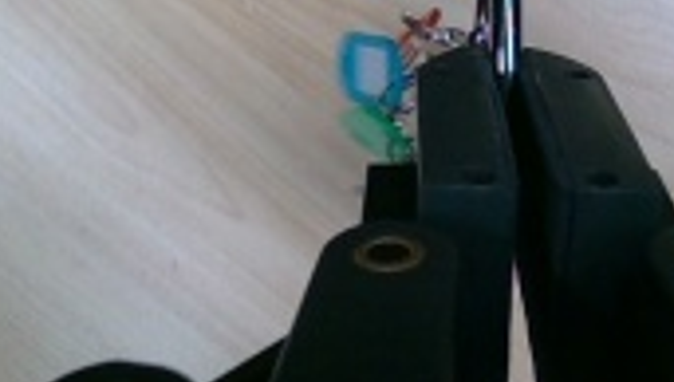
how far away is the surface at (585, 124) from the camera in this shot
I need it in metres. The camera sees the surface at (585, 124) at a depth of 0.090 m.
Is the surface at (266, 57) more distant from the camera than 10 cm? yep
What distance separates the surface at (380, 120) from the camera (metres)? Looking through the camera, the surface at (380, 120) is about 0.313 m away.
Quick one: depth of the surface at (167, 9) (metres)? From the viewpoint of this photo, the surface at (167, 9) is 0.313 m away.
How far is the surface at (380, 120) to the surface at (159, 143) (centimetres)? The distance of the surface at (380, 120) from the surface at (159, 143) is about 8.0 cm.
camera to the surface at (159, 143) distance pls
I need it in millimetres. The surface at (159, 143) has a depth from the camera of 319 mm.
